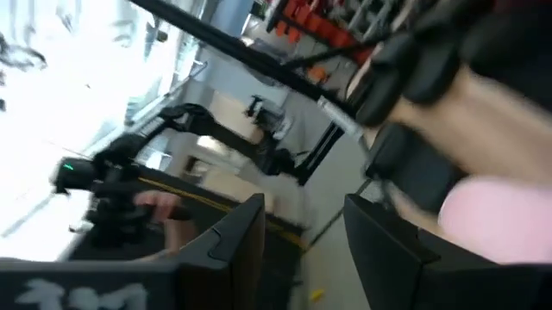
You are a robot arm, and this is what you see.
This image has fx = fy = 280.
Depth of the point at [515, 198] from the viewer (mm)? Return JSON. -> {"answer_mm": 246}
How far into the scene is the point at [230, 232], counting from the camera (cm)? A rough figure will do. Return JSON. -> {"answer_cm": 7}
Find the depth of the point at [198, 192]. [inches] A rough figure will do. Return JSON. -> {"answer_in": 98}
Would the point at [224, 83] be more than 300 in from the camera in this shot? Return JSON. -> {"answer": false}
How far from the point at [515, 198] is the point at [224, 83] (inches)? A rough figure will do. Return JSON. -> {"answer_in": 197}
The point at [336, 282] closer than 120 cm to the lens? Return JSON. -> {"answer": false}
